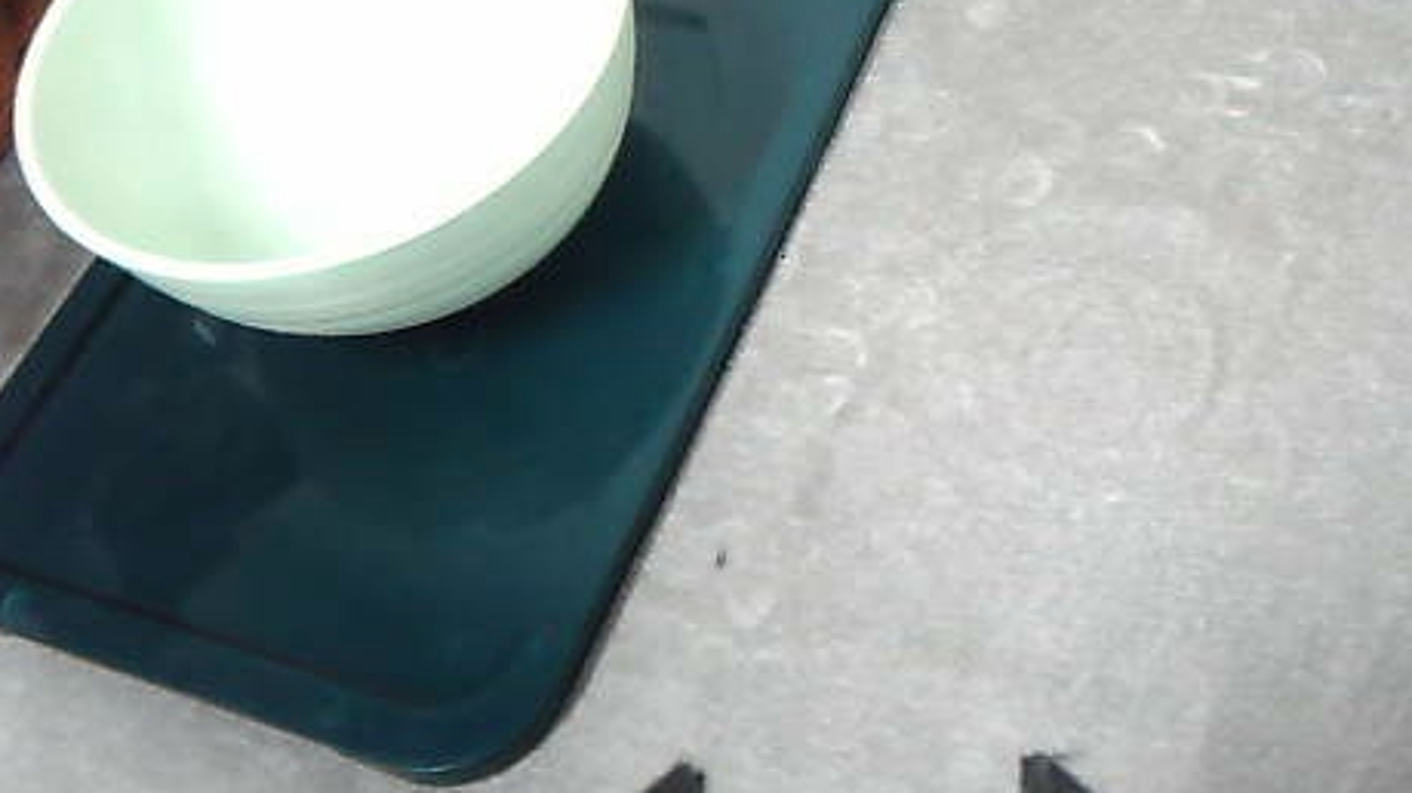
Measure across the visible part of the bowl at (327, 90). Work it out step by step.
Actual span ≈ 12.9 cm
Edge pixels: (23, 72), (632, 72)
Span in the image = 632 - 23 = 609 px
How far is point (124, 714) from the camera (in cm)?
29.3
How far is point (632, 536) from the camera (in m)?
0.29
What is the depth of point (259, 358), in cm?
32.9
